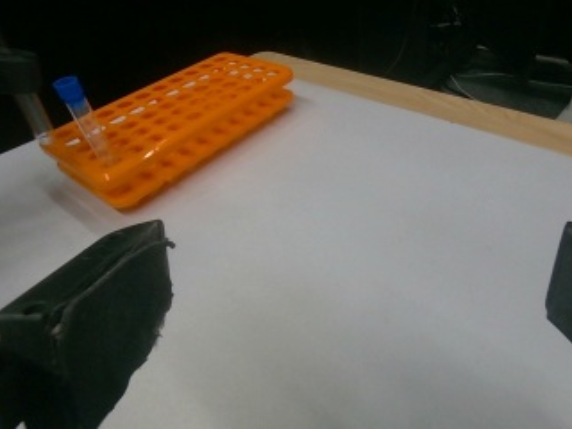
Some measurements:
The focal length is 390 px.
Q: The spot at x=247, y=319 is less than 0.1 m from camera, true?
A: no
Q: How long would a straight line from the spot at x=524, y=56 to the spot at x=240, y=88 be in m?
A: 1.509 m
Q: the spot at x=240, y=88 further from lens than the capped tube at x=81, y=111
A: yes
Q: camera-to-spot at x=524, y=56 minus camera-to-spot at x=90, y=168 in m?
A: 1.114 m
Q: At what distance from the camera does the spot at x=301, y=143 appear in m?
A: 0.409 m
